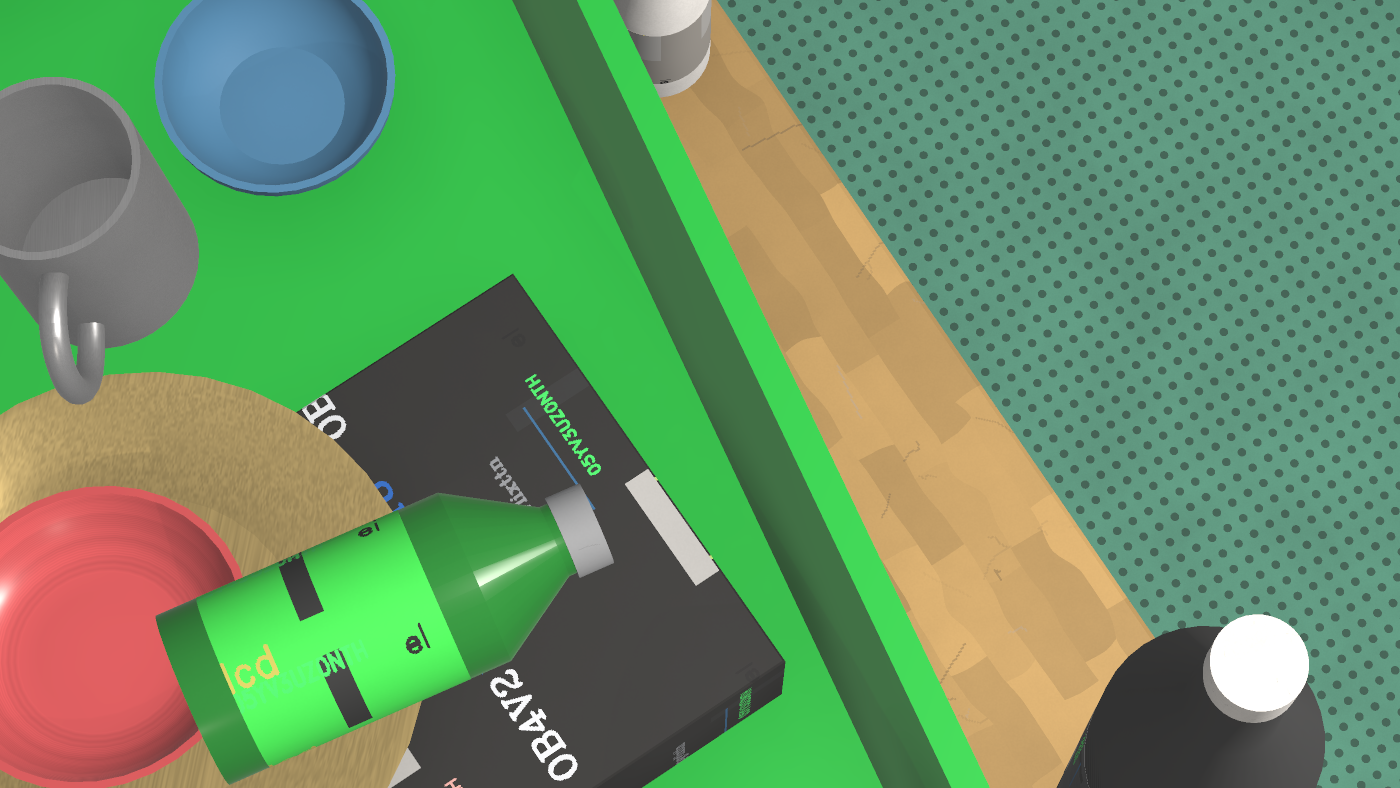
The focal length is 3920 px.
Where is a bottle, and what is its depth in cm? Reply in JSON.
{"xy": [1206, 714], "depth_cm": 121.4}
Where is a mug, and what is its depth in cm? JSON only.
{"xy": [67, 200], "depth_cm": 145.5}
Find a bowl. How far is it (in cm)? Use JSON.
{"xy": [97, 633], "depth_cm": 140.4}
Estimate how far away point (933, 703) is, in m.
1.313
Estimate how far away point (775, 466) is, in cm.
139.1
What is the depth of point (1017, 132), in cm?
230.2
